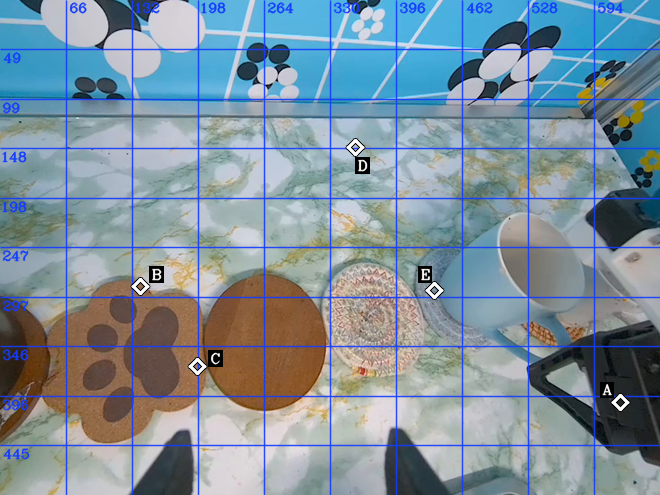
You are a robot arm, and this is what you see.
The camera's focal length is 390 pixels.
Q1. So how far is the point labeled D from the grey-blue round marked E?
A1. 18.2 centimeters

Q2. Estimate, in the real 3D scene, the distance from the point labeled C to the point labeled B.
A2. 8.3 centimeters

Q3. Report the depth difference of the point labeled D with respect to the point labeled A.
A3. 22.1 centimeters

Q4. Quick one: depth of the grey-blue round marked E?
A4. 42.7 centimeters

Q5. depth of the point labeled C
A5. 31.8 centimeters

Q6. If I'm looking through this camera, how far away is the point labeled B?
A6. 32.4 centimeters

